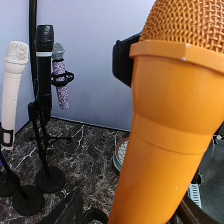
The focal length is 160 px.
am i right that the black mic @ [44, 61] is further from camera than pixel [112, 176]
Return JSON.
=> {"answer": false}
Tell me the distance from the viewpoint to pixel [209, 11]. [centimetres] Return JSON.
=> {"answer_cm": 3.9}
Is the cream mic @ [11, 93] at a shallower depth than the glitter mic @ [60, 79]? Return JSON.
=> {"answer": true}
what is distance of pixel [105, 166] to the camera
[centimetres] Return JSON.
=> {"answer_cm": 59.0}
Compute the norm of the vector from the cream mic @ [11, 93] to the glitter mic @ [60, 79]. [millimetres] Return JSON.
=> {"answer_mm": 252}
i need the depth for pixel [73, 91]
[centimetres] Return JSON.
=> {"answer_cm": 82.8}
